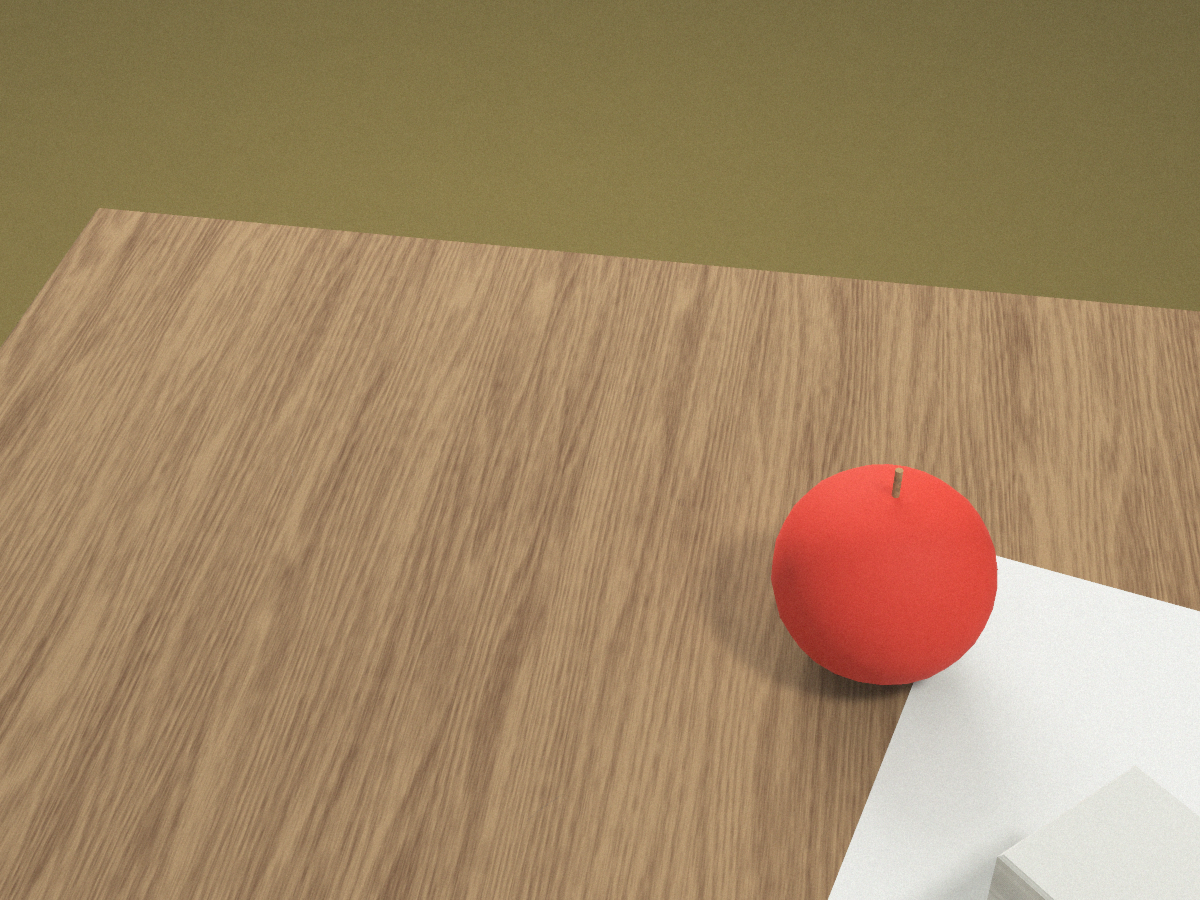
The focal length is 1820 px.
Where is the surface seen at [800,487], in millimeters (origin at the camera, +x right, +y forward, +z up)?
(74, 674, -14)

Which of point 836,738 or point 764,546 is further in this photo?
point 764,546

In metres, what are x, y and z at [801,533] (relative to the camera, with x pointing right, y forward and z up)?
(0.063, 0.571, -0.026)

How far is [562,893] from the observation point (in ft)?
1.734

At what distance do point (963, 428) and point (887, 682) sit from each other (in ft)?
0.524

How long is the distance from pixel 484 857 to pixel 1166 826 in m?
0.194

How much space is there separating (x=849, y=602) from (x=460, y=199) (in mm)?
1569

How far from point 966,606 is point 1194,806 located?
0.092m

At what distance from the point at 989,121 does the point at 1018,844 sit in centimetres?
186.6

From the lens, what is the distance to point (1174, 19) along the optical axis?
8.089 feet

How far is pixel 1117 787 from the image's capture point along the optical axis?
0.492 meters

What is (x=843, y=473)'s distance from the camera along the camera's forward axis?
0.585 metres

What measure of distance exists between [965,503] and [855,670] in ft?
0.208

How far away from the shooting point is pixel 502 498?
666mm

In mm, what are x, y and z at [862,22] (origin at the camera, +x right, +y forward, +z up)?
(353, 2444, 574)

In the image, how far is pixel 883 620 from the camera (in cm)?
55.5

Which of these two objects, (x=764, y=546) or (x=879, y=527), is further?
(x=764, y=546)

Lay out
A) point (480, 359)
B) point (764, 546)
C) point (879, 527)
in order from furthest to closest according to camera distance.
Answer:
point (480, 359)
point (764, 546)
point (879, 527)

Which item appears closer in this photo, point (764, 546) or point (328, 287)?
point (764, 546)

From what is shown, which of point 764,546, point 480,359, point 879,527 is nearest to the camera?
point 879,527

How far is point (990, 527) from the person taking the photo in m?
0.658

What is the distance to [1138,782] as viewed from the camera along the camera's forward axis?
1.620 ft

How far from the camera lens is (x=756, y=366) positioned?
2.404ft
